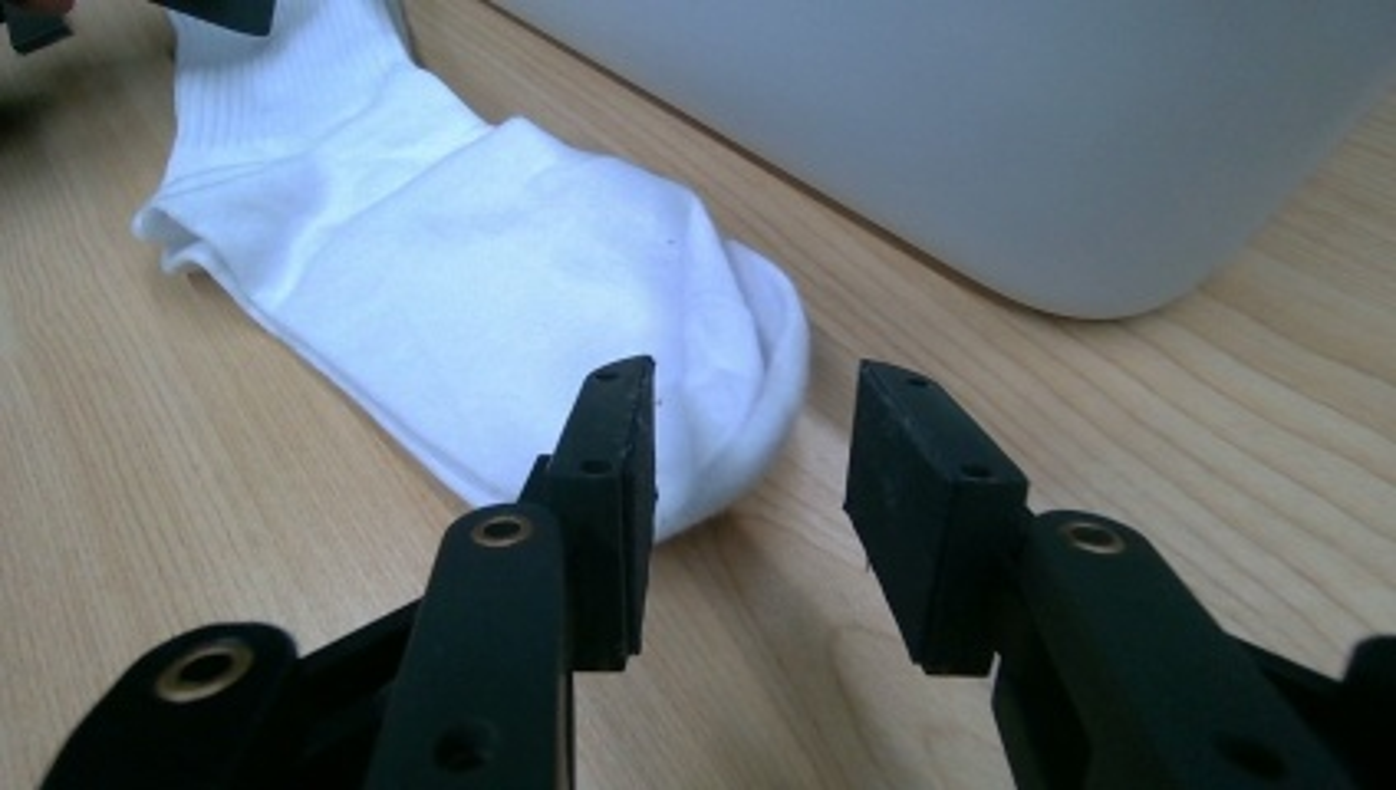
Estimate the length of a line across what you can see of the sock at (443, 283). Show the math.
True span ≈ 8.4 cm
Endpoints: (365, 409), (540, 130)
Span in pixels = √((540 - 365)² + (409 - 130)²) = 329 px
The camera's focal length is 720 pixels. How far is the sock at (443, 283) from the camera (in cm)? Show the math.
Depth = focal length × true span / span in pixels = 720 × 8.4 / 329 = 18.4 cm
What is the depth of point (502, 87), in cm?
22.6
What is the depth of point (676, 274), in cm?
16.2
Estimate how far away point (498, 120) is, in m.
0.217
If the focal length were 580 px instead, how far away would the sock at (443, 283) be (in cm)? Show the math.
Depth = focal length × true span / span in pixels = 580 × 8.4 / 329 = 14.8 cm
